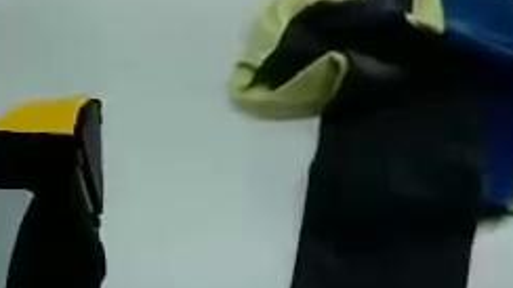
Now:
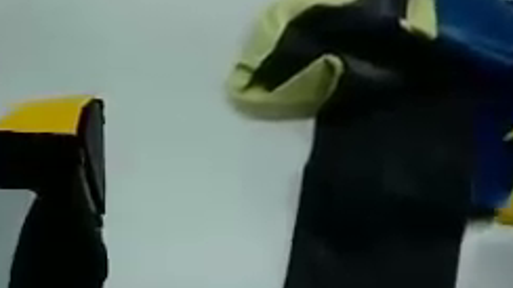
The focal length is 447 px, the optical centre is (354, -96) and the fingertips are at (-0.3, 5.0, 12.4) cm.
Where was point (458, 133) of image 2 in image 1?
[466, 130]
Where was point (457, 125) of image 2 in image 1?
[465, 121]
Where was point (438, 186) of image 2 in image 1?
[447, 184]
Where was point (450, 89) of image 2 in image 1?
[458, 85]
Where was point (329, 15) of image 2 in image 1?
[332, 11]
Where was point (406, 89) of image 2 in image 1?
[413, 85]
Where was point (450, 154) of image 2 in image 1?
[459, 152]
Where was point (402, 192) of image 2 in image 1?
[409, 192]
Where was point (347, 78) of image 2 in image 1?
[352, 76]
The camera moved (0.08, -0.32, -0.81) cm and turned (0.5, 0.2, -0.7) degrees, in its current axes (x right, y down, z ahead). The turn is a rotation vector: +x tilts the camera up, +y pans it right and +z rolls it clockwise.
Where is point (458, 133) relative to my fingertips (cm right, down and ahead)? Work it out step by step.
Match in image 1: (466, 130)
Lens distortion: too large to triangulate
Depth by eye ≈ 25.7 cm
Right of the camera ≈ 6.7 cm
Down from the camera ≈ 14.8 cm
Offset = (right, down, depth) - fingertips = (6.7, 14.8, 25.7) - (-0.3, 5.0, 12.4) = (7.0, 9.8, 13.3) cm
Between the fingers? no
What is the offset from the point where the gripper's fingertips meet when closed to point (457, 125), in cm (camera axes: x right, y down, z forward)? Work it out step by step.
Match in image 1: (465, 121)
Lens distortion: too large to triangulate
Depth by eye ≈ 26.4 cm
Right of the camera ≈ 6.8 cm
Down from the camera ≈ 14.6 cm
Offset = (right, down, depth) - fingertips = (6.8, 14.6, 26.4) - (-0.3, 5.0, 12.4) = (7.1, 9.6, 14.0) cm
Between the fingers? no
